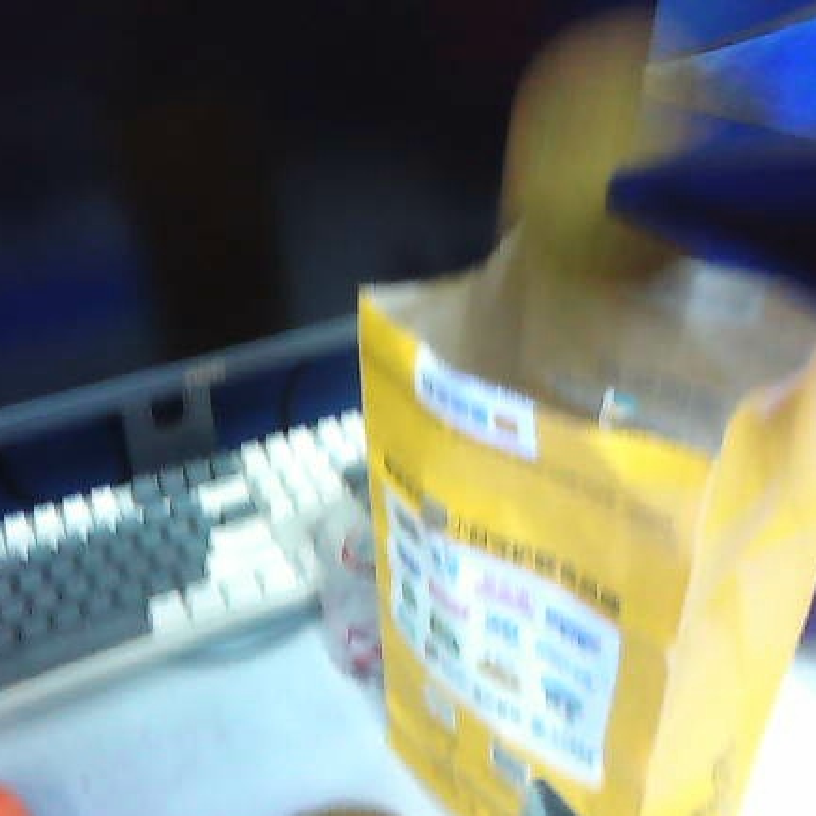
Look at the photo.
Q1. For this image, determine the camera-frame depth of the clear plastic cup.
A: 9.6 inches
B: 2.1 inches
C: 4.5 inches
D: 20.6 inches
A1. D

